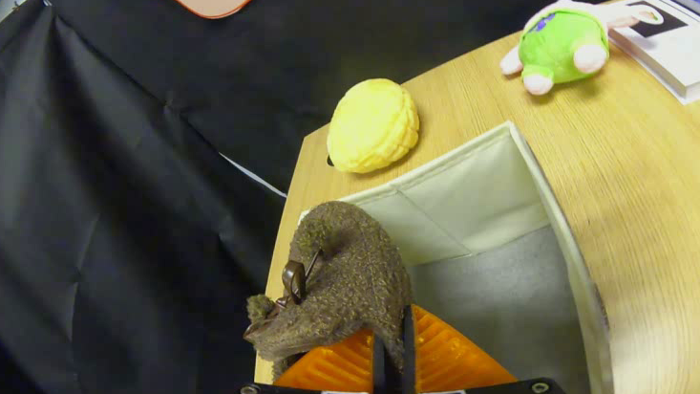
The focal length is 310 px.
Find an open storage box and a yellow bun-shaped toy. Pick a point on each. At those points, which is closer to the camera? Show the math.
Open storage box: at (530, 244), depth ≈ 28.9 cm
Yellow bun-shaped toy: at (372, 124), depth ≈ 43.8 cm
Compare the depths: 28.9 < 43.8
Closer to the camera: open storage box
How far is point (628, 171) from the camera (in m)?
0.272
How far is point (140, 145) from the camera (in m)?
0.645
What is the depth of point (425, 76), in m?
0.619
